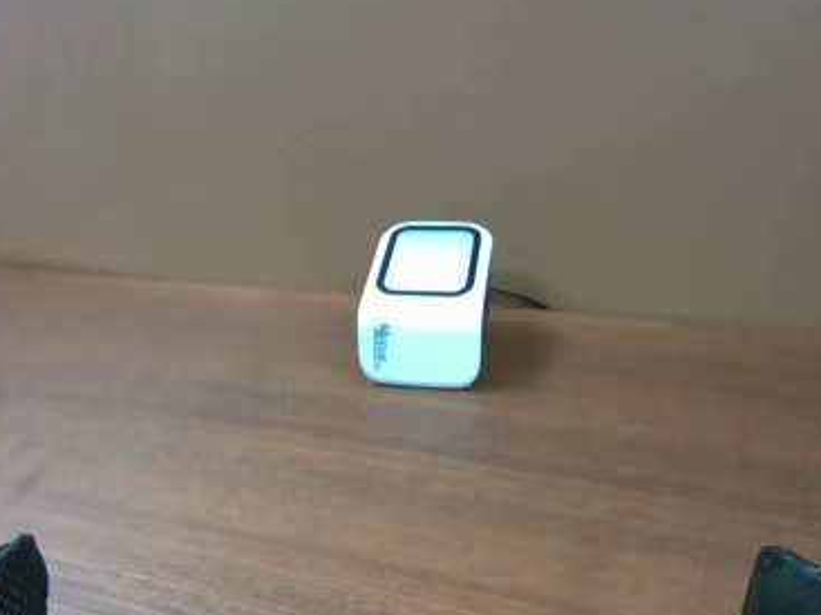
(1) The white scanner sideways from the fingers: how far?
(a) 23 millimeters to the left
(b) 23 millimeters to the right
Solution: (b) 23 millimeters to the right
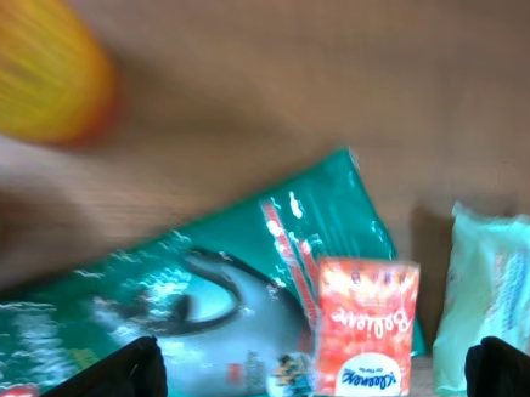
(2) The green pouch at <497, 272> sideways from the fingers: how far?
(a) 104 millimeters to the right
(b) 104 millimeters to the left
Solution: (a) 104 millimeters to the right
